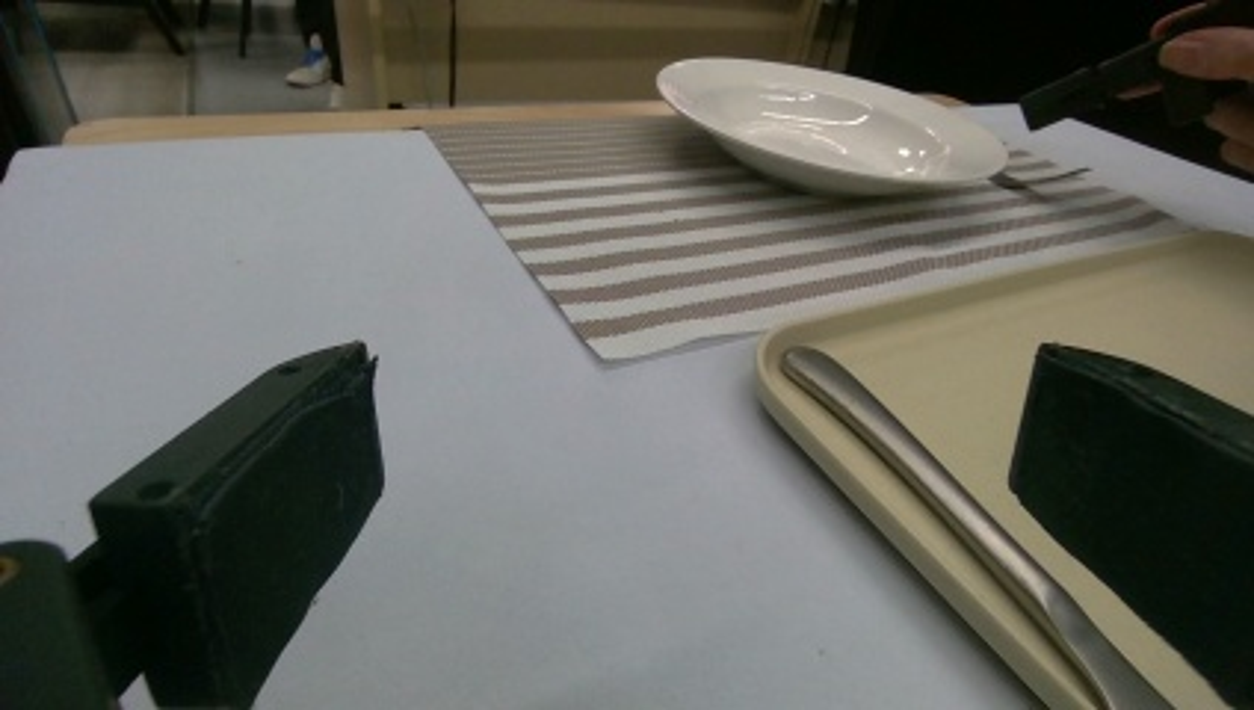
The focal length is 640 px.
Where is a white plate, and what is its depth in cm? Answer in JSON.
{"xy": [838, 134], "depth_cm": 44.6}
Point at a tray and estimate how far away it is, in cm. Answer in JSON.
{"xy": [1151, 303], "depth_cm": 31.3}
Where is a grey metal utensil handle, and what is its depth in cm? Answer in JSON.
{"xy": [811, 368], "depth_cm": 22.2}
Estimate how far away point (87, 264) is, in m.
0.232
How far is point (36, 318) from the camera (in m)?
0.206
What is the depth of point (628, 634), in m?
0.146
